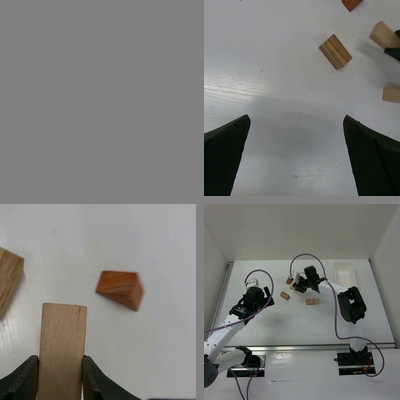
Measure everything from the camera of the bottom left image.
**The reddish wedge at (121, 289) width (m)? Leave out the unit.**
0.035

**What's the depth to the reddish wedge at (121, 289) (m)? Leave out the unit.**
0.234

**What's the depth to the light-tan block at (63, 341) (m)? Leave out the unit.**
0.145

